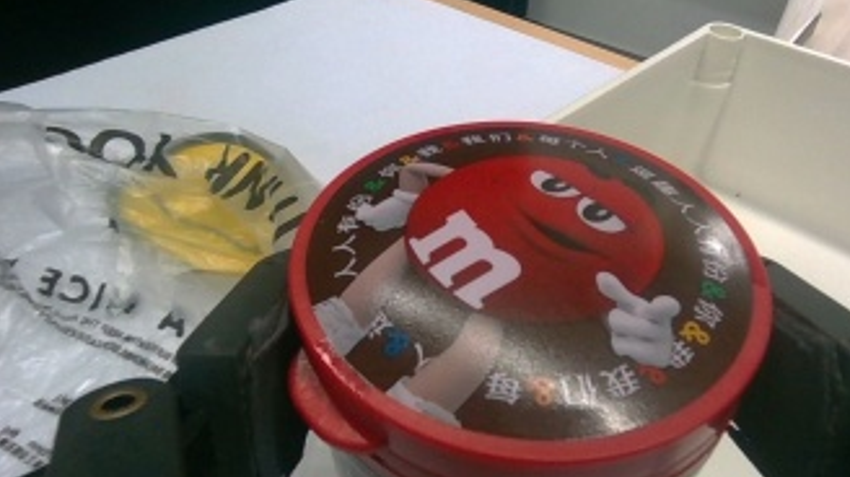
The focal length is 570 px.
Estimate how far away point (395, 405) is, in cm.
5.2
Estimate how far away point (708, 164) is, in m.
0.31
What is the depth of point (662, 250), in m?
0.07
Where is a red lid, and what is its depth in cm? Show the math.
Position in the image: (532, 294)
Edge pixels: (291, 295), (768, 295)
Size in pixels = 768 - 291 = 477 px
Actual size ≈ 5.3 cm
Distance = focal length · actual size / size in pixels = 570 · 5.3 / 477 = 6.3 cm
